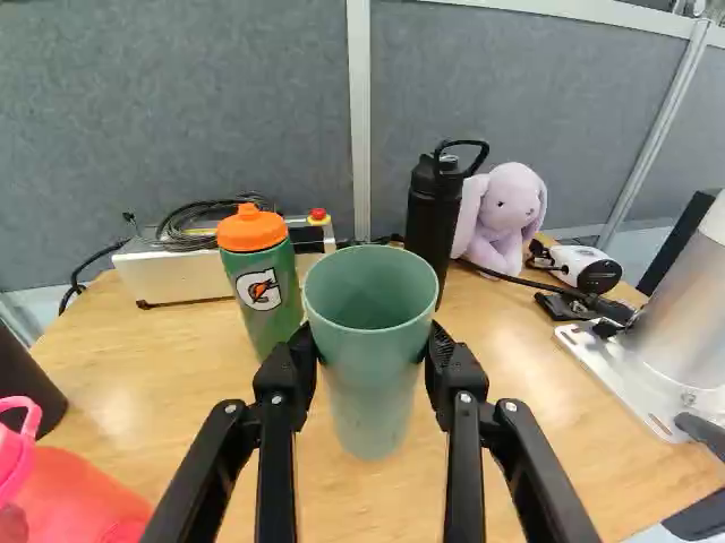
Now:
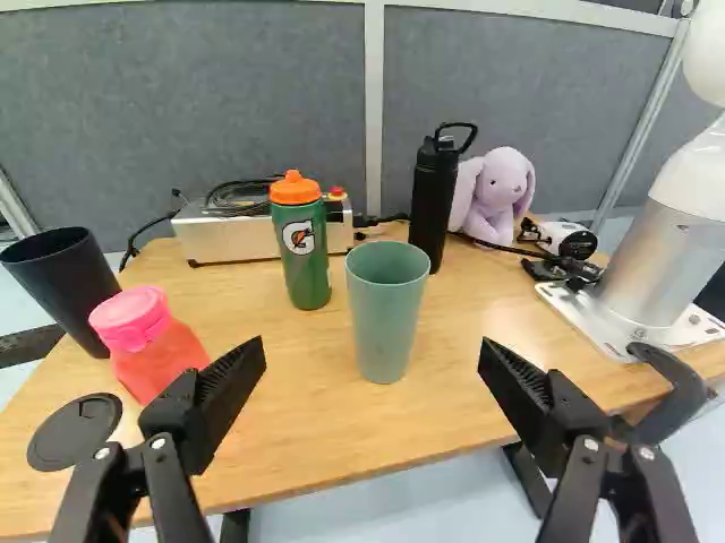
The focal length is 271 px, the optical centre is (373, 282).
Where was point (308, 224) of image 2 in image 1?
[270, 274]
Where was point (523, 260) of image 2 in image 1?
[537, 294]
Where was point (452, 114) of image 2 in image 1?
[450, 123]
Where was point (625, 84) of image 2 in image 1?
[638, 89]
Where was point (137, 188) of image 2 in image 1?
[85, 212]
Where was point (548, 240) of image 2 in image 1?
[564, 269]
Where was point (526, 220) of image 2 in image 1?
[535, 242]
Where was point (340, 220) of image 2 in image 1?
[321, 250]
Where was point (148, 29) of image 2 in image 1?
[88, 29]
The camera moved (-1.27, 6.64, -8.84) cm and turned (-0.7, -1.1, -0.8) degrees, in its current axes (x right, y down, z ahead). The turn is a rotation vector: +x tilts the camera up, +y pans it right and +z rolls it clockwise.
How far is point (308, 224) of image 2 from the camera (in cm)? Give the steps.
Same point in image 1: (270, 274)
Lens distortion: small
With the camera's turn undone = (270, 274) rotated by (0.7, 1.1, 0.8) degrees = (276, 269)
Disparity in y = 269 − 224 = 45 px
Pixels from centre = 269 − 282 = -13 px
Depth = (focal length × move down − pixels from centre × move ahead) ÷ disparity = (271 × 6.64 − (-13) × (-8.84)) ÷ 45 = (1799.44 − 114.92) ÷ 45 = 1684.52 ÷ 45 = 37.4 cm
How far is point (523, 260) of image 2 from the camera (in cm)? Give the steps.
Same point in image 1: (537, 294)
Lens distortion: small
With the camera's turn undone = (537, 294) rotated by (0.7, 1.1, 0.8) degrees = (544, 293)
Disparity in y = 293 − 260 = 33 px
Pixels from centre = 293 − 282 = 11 px
Depth = (focal length × move down − pixels from centre × move ahead) ÷ disparity = (271 × 6.64 − 11 × (-8.84)) ÷ 33 = (1799.44 − (-97.24)) ÷ 33 = 1896.68 ÷ 33 = 57.5 cm
